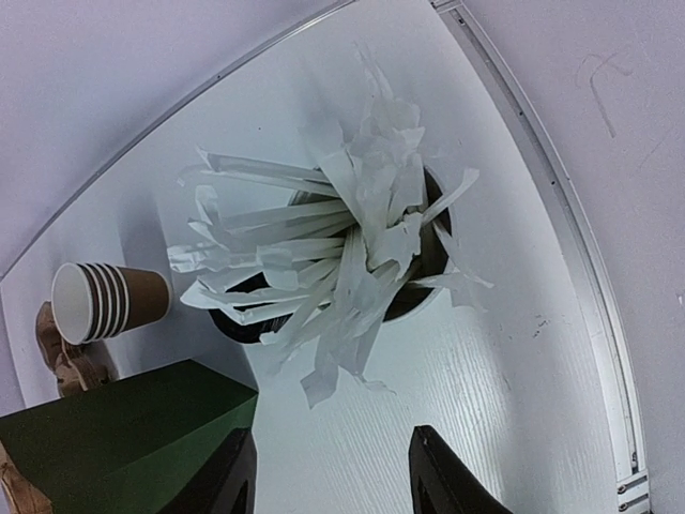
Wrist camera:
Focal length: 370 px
<question>Is the spot at column 90, row 18 further back in the scene than the spot at column 124, row 243? Return JSON.</question>
<answer>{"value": false}</answer>
<question>What's the 3D distance the spot at column 90, row 18 to the spot at column 224, row 202 (m)? No need to be exact. Return JSON.</question>
<answer>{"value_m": 0.27}</answer>
<question>how far away is the spot at column 286, row 177 from the camera in this shot
[m] No need to be exact. Return JSON.</question>
<answer>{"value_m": 0.19}</answer>
